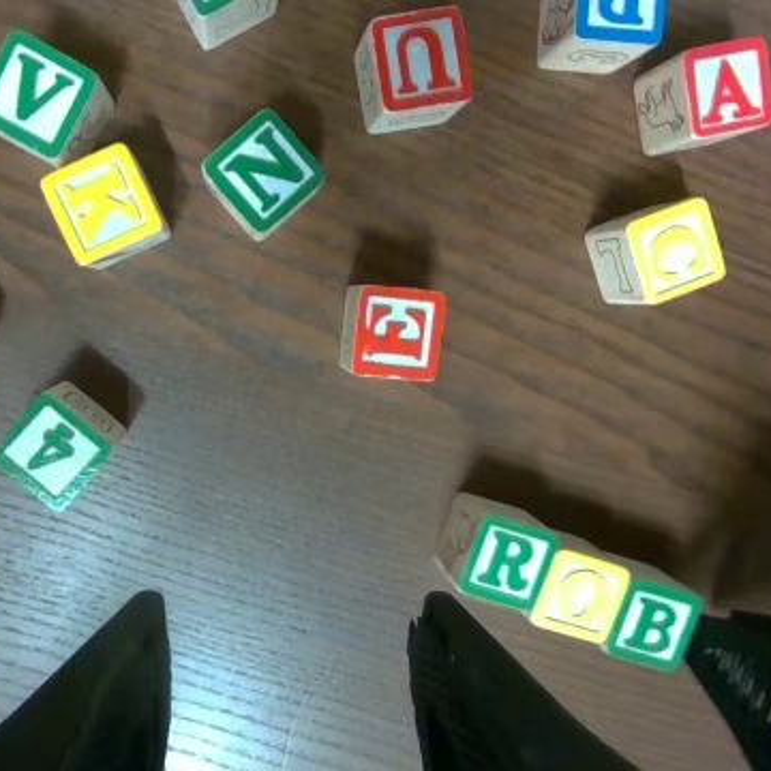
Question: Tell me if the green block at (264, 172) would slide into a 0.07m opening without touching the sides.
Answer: Yes

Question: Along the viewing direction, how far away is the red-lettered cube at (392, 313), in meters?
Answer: 0.232m

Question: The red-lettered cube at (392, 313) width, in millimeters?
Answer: 32mm

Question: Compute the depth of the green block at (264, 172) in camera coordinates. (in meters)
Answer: 0.223m

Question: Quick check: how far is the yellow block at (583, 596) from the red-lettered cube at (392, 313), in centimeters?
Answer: 12.3cm

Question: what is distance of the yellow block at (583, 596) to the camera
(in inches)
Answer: 9.8in

